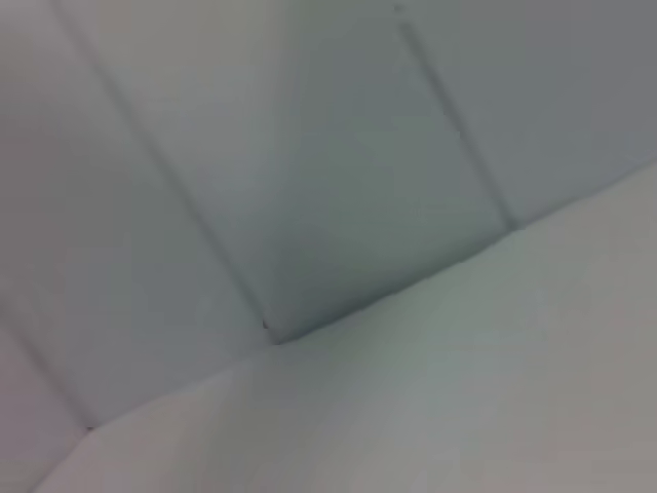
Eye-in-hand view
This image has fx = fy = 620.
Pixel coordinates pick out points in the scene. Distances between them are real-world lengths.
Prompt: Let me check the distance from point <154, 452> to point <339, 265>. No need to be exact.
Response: around 35 centimetres

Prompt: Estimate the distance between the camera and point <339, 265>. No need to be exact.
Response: around 85 centimetres

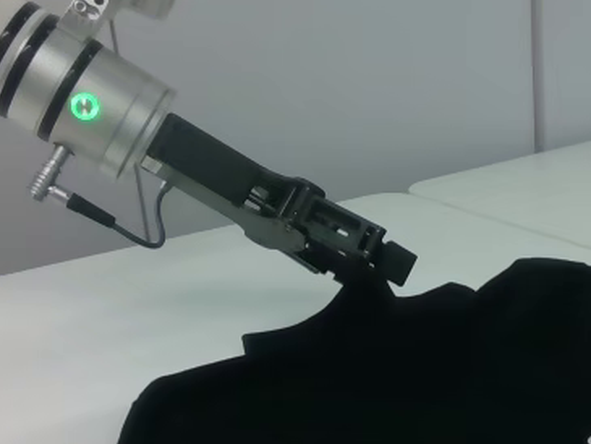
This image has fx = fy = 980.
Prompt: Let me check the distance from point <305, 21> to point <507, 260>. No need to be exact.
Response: around 34 centimetres

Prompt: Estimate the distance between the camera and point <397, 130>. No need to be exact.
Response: around 95 centimetres

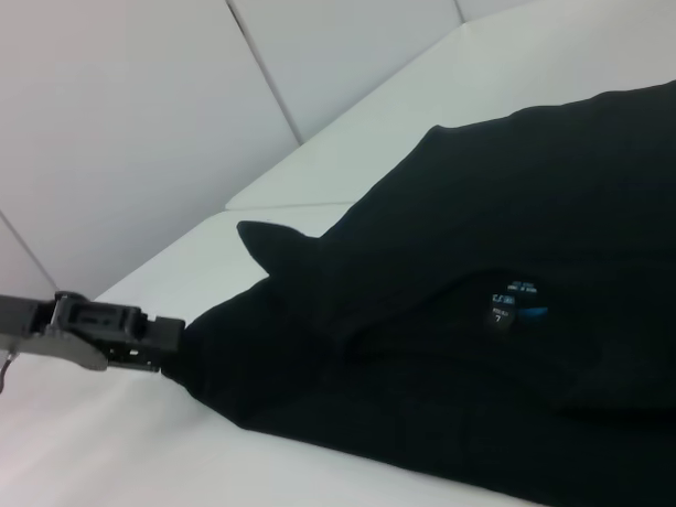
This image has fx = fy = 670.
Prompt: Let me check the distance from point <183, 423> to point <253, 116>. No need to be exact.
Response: around 61 centimetres

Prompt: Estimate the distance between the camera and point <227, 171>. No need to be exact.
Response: around 96 centimetres

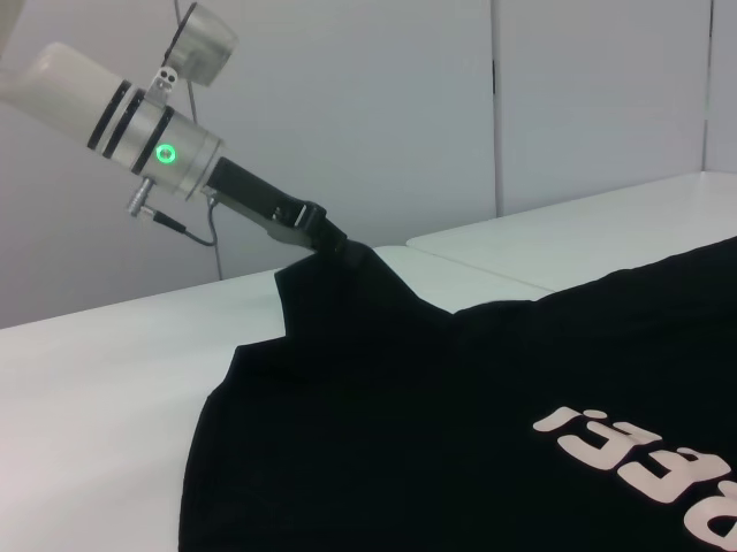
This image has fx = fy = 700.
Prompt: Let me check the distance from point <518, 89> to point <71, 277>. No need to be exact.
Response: around 64 centimetres

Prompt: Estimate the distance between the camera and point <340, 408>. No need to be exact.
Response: around 47 centimetres

